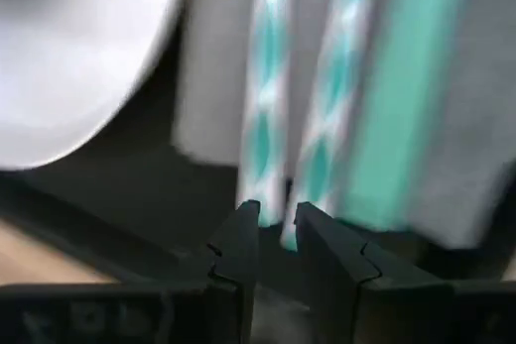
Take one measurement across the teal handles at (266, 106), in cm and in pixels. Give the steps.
Actual size ≈ 1.7 cm
Opposite edges: (244, 105), (288, 107)
Apparent size = sqrt((288 - 244)^2 + (107 - 105)^2) = 44 px
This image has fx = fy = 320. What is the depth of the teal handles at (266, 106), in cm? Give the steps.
Depth = focal length * actual size / apparent size = 320 * 1.7 / 44 = 12.4 cm
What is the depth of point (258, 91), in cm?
11.7
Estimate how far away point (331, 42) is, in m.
0.102
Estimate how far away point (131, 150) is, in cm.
16.7
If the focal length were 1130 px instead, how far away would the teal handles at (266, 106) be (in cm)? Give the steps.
Depth = focal length * actual size / apparent size = 1130 * 1.7 / 44 = 43.7 cm
